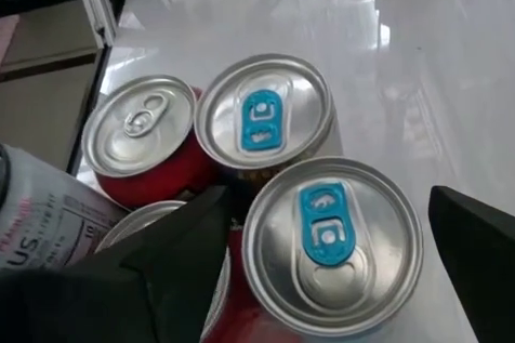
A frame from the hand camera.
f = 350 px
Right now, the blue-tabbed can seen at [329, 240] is 12 mm from the gripper tips.
